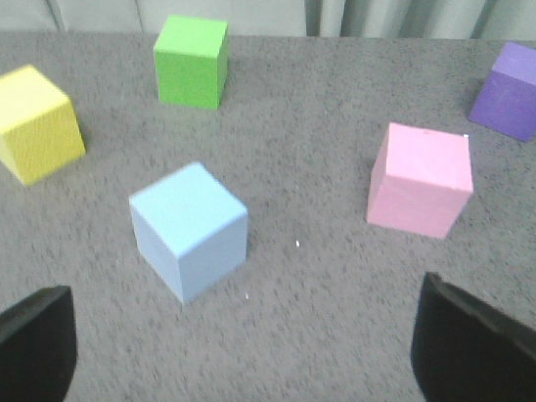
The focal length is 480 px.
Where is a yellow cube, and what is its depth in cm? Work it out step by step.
Location: (24, 123)
Edge pixels: (5, 74), (53, 171)
Apparent span = √((53 - 5)² + (171 - 74)²) = 108 px
Real span ≈ 8.8 cm
Depth = focal length · real span / apparent span = 480 · 8.8 / 108 = 39.1 cm
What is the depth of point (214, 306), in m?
0.344
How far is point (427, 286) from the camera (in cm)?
9.6
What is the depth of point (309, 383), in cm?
31.1
